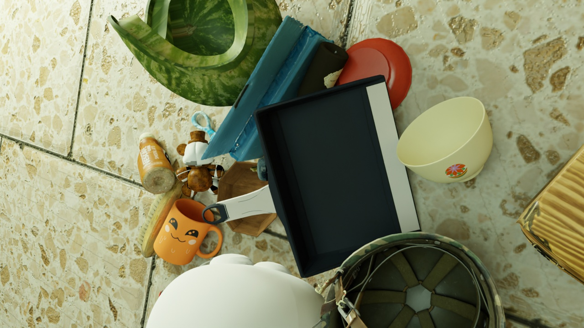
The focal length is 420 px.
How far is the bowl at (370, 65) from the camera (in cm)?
61.7
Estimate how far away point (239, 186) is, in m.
0.712
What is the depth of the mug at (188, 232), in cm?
77.2
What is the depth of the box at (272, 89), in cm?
62.2
